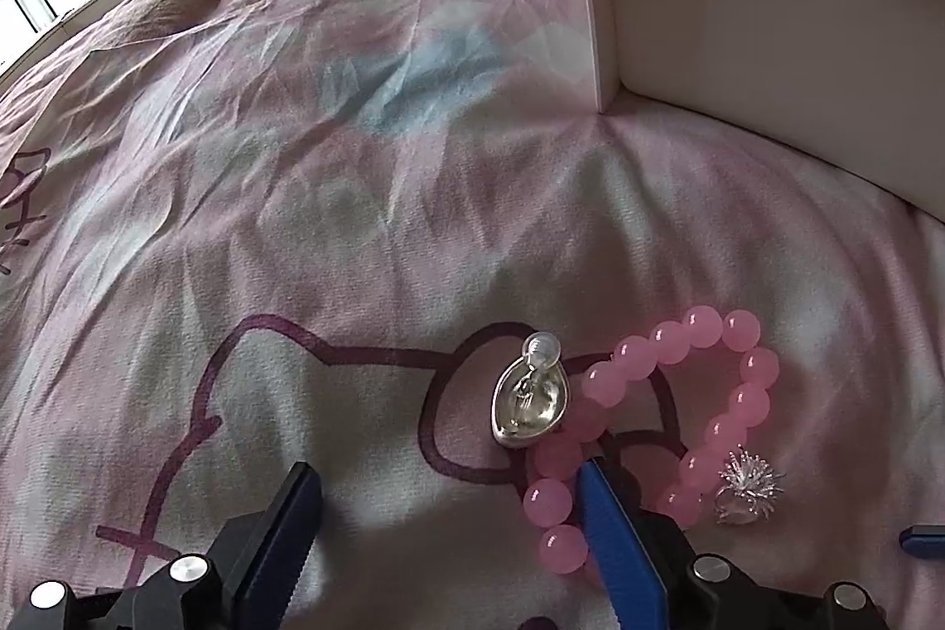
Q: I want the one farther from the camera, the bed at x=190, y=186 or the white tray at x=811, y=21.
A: the bed
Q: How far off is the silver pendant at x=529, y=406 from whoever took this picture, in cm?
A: roughly 12.6 centimeters
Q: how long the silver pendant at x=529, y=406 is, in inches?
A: roughly 1.2 inches
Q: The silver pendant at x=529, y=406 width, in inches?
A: roughly 0.7 inches
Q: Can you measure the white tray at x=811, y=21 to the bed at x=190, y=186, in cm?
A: roughly 24.2 centimeters
